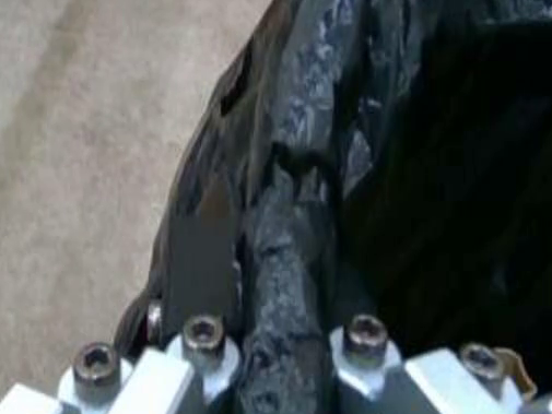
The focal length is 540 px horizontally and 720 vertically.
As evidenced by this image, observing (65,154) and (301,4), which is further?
(65,154)

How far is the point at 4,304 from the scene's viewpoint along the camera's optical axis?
463 millimetres

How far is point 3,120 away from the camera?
601 millimetres

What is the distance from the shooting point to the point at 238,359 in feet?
0.311

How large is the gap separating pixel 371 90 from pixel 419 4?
0.072 feet

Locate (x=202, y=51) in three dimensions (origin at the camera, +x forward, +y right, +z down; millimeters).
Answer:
(714, -100, -157)

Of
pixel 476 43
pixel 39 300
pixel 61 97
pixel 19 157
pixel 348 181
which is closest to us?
pixel 348 181

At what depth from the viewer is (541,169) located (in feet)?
0.708

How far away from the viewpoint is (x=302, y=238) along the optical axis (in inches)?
4.22

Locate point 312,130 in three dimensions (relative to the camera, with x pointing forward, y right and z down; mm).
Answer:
(116, 7, -12)

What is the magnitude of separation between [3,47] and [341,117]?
0.693 m

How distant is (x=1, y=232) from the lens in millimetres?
508

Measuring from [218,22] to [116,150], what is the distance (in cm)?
24.1

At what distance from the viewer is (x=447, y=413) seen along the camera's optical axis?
0.079 m

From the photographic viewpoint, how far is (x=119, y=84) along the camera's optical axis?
0.659 metres

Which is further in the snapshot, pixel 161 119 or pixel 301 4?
pixel 161 119

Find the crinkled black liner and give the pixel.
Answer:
(289, 296)
